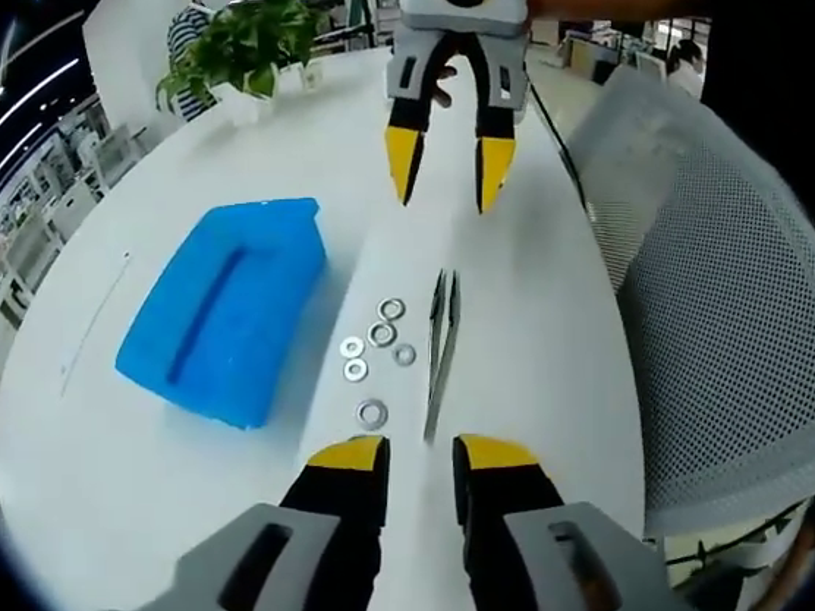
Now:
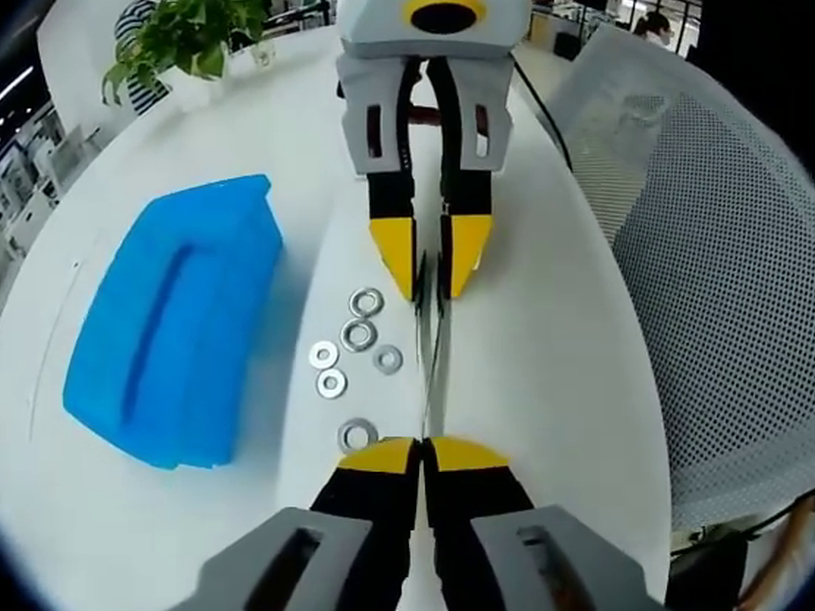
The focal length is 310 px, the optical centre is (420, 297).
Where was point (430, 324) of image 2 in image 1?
[441, 330]
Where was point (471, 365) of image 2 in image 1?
[470, 365]
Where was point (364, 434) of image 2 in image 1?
[376, 411]
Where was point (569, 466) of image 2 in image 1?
[545, 458]
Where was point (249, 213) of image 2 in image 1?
[299, 229]
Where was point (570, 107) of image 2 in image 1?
[589, 143]
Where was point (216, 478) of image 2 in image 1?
[247, 439]
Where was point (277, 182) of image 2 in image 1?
[324, 204]
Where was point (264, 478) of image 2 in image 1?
[293, 441]
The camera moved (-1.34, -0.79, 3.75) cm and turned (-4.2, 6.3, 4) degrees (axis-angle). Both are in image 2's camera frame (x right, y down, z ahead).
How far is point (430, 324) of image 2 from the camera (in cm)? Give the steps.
Match in image 1: (441, 330)
Lens distortion: small
Without the rotation = (441, 330) rotated by (4.2, -6.3, -4) degrees = (408, 307)
Shift in x = 408 - 430 = -22 px
Pixels from centre = 408 - 420 = -12 px
Depth = (focal length * move right - pixels from centre * move ahead) / shift = (310 * (-1.34) - (-12) * 3.75) / (-22) = (-415.4 - (-45)) / (-22) = -370.4 / (-22) = 16.8 cm
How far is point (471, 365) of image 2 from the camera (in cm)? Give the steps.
Match in image 1: (470, 365)
Lens distortion: small
Without the rotation = (470, 365) rotated by (4.2, -6.3, -4) degrees = (439, 338)
Shift in x = 439 - 471 = -32 px
Pixels from centre = 439 - 420 = 19 px
Depth = (focal length * move right - pixels from centre * move ahead) / shift = (310 * (-1.34) - 19 * 3.75) / (-32) = (-415.4 - 71.25) / (-32) = -486.65 / (-32) = 15.2 cm
